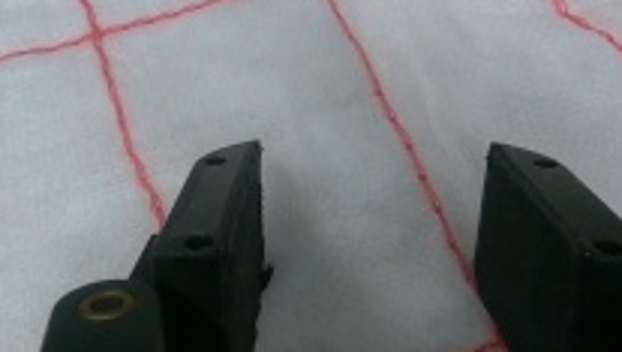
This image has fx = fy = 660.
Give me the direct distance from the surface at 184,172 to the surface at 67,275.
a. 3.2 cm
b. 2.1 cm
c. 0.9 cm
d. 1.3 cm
a.
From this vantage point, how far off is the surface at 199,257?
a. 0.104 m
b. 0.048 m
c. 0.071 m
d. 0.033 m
c.
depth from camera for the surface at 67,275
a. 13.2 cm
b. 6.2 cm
a.
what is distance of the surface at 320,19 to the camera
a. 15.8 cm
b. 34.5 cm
a.
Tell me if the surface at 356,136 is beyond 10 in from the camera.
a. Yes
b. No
b.
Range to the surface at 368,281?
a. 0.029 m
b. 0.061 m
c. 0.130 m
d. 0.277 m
c.
